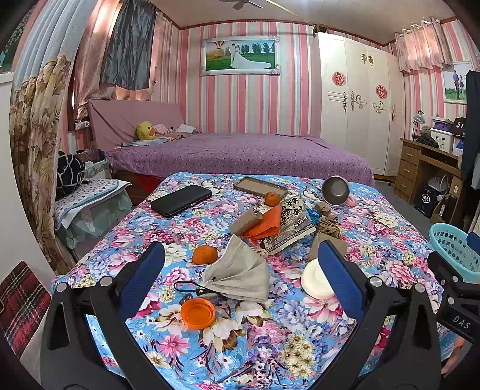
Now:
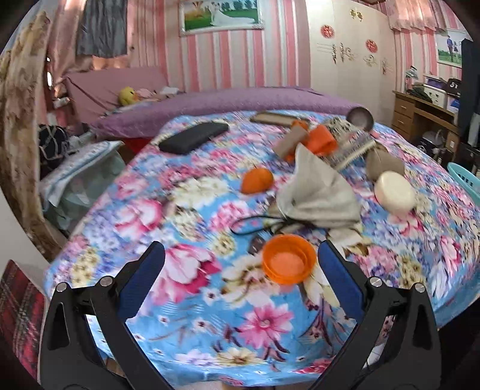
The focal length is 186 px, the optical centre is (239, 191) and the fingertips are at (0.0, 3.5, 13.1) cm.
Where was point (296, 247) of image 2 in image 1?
[206, 308]
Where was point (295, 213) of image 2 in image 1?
[210, 286]
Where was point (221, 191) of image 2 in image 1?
[179, 257]
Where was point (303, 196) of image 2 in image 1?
[223, 275]
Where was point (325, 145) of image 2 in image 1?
[269, 229]
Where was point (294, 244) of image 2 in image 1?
[206, 306]
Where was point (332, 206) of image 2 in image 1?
[242, 286]
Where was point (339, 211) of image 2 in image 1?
[247, 290]
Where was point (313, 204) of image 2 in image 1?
[226, 282]
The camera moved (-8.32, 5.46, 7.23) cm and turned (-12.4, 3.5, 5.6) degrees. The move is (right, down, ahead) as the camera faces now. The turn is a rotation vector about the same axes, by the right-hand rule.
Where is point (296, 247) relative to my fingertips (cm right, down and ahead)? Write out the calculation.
Same point in image 1: (206, 308)
Lens distortion: too large to triangulate
Depth by eye ~ 13.6 cm
Right of the camera ~ 4.5 cm
Down from the camera ~ 4.4 cm
Offset = (right, down, depth) - fingertips = (4.5, 4.4, 13.6) - (0.0, 3.5, 13.1) = (4.5, 0.9, 0.5) cm
If I closed now, would that point be between the fingertips? maybe
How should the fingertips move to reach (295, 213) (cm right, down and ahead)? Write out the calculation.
Same point in image 1: (210, 286)
Lens distortion: large, but it mostly cancels out here
Without the rotation = (210, 286) rotated by (12.4, -3.5, -5.6) degrees = (208, 243)
Shift in x = 208 - 295 = -87 px
Pixels from centre = 208 - 239 = -31 px
Depth = (focal length * move right - pixels from centre * move ahead) / shift = (186 * (-8.32) - (-31) * 7.23) / (-87) = (-1547.52 - (-224.13)) / (-87) = -1323.39 / (-87) = 15.2 cm
Right of the camera = (x - centre x) * depth / focal length = (295 - 239) * 15.2 / 186 = 4.6 cm
Down from the camera = (y - centre y) * depth / focal length = (213 - 191) * 15.2 / 186 = 1.8 cm
Offset = (right, down, depth) - fingertips = (4.6, 1.8, 15.2) - (0.0, 3.5, 13.1) = (4.6, -1.7, 2.1) cm
If I closed now, would that point be between the fingertips? no
